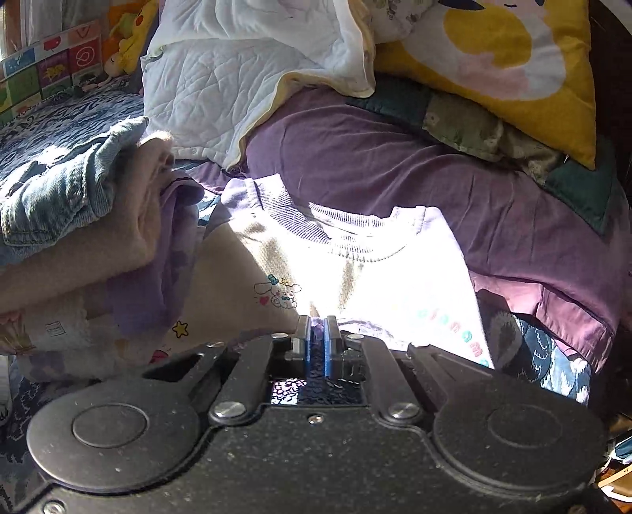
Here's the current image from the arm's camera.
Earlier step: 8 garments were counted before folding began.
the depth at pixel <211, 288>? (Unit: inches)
7.4 inches.

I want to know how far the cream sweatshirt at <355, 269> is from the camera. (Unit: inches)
7.7 inches.

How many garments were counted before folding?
8 garments

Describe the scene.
A black gripper is held over a bed with a pale sweatshirt laid out on it. A stack of folded clothes sits to the left, and purple bedding, a white quilted blanket and a yellow cushion lie behind. Bright sunlight falls across part of the scene.

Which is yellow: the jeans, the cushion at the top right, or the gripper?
Cushion

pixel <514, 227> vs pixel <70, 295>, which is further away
Pixel <514, 227>.

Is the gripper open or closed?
The gripper is nearly closed, with a small gap between its fingers.

